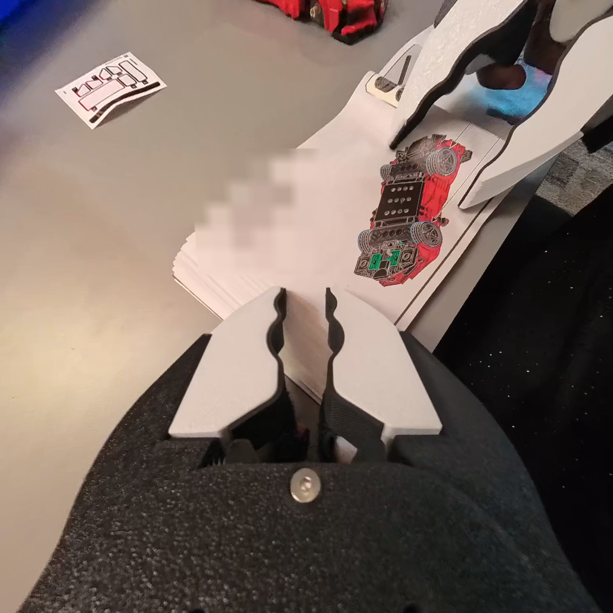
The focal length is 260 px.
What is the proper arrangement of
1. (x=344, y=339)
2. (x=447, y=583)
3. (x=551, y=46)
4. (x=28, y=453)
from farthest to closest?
(x=551, y=46) → (x=28, y=453) → (x=344, y=339) → (x=447, y=583)

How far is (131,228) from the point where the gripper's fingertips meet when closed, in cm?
12.2

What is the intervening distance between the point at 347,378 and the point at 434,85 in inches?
6.77

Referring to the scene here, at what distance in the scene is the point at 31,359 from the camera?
0.467 feet

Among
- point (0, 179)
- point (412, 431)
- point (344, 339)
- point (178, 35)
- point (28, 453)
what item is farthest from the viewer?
point (178, 35)

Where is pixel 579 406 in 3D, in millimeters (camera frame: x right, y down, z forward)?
(158, 58, 149)

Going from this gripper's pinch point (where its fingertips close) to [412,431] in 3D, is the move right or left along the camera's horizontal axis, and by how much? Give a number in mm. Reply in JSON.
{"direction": "right", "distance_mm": 26}

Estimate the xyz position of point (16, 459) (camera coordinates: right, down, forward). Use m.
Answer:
(-0.145, 0.076, 0.128)

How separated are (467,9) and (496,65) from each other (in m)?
0.053

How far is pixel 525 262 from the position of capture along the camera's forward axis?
191mm

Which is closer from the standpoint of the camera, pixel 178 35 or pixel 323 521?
pixel 323 521

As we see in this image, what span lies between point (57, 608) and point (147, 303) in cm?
13.5

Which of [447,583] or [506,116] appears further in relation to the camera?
[506,116]

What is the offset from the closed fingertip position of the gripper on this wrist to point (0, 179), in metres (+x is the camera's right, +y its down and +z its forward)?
(-0.208, -0.078, 0.031)

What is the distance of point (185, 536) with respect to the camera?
44 millimetres

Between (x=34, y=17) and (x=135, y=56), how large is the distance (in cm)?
10.6

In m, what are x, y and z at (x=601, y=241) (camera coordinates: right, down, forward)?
(0.201, -0.044, 0.175)

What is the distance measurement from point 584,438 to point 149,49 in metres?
0.407

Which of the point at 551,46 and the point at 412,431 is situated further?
the point at 551,46

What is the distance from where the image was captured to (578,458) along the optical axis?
0.471ft

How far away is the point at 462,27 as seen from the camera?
132 mm

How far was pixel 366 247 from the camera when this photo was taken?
0.156 metres

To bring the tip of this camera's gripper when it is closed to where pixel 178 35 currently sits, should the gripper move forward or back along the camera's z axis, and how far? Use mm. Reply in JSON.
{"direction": "forward", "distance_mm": 71}

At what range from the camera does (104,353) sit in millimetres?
143

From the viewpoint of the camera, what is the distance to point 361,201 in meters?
0.164

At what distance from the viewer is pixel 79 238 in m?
0.163

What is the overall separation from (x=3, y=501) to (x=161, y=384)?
133 millimetres
